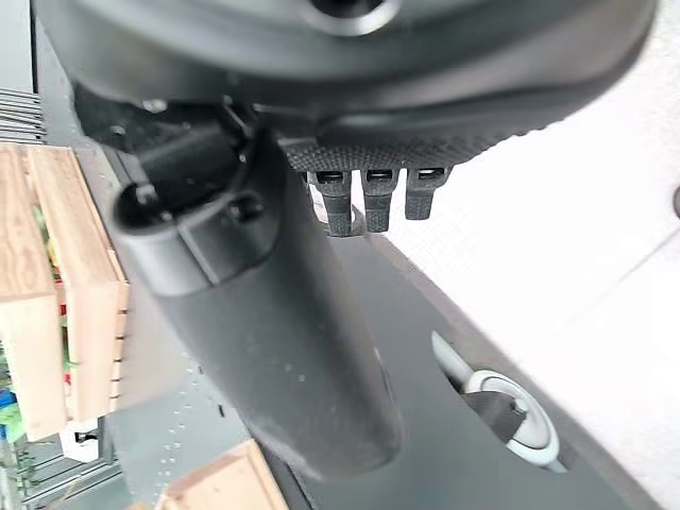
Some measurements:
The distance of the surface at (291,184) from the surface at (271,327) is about 3 centimeters.
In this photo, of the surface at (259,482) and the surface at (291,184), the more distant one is the surface at (259,482).
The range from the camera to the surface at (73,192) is 57 centimeters.
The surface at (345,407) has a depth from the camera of 8 centimeters.
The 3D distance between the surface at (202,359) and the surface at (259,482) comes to 25 centimeters.
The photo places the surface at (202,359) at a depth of 6 centimeters.
